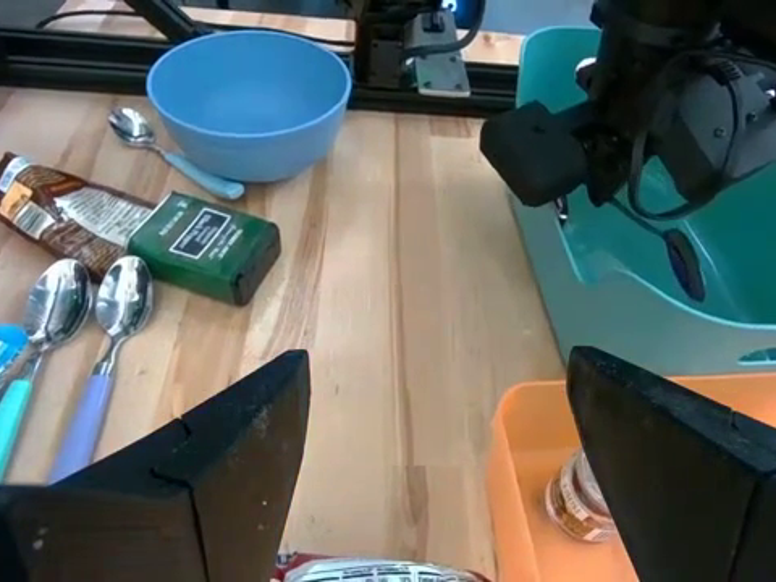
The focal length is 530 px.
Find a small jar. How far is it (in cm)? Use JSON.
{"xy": [581, 495], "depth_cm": 25.1}
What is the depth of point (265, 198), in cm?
41.7
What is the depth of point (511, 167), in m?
0.296
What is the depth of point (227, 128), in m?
0.445
